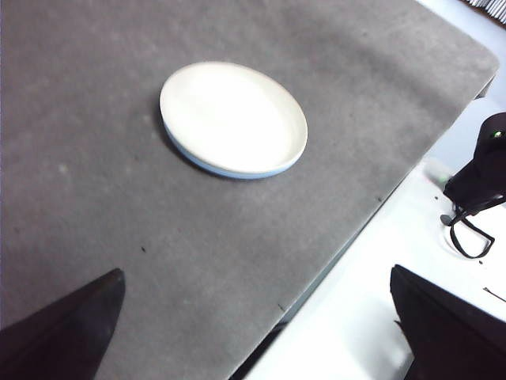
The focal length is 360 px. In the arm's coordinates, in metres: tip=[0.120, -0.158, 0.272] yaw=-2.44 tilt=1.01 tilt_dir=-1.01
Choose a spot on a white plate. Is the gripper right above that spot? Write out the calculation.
White plate: pixel (231, 118)
Spot straight below the gripper: below the picture
Error right in the picture ~ 0.011 m
Error up in the picture ~ 0.337 m
Picture right, in the arm's axes = (cos(yaw), sin(yaw)) = (cos(-2.44), sin(-2.44)) = (-0.764, -0.645)
Picture up, in the arm's axes = (-sin(yaw), cos(yaw)) = (0.645, -0.764)
Move = error right * picture right + error up * picture up = 0.011 * (-0.764, -0.645) + 0.337 * (0.645, -0.764) = (0.209, -0.265) m
Goal = tip + move = (0.120, -0.158) + (0.209, -0.265) = (0.329, -0.423) m
Distance to move = sqrt(0.209**2 + (-0.265)**2) = 0.337 m
Lined up (within 0.02 m)? 0.337 >= 0.02, so no
